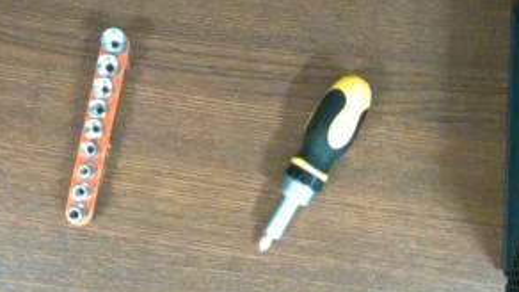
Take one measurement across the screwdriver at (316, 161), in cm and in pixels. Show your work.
Actual size ≈ 11.1 cm
Edge pixels: (277, 240), (359, 76)
Apparent size = sqrt((359 - 277)^2 + (240 - 76)^2) = 183 px
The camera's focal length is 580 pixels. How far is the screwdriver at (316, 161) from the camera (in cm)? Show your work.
Distance from the camera = focal length * actual size / apparent size = 580 * 11.1 / 183 = 35.2 cm
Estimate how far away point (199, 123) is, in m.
0.371
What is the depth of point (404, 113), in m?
0.381
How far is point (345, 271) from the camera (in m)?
0.355
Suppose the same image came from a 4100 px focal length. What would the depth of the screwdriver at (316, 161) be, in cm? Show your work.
Distance from the camera = focal length * actual size / apparent size = 4100 * 11.1 / 183 = 248.7 cm
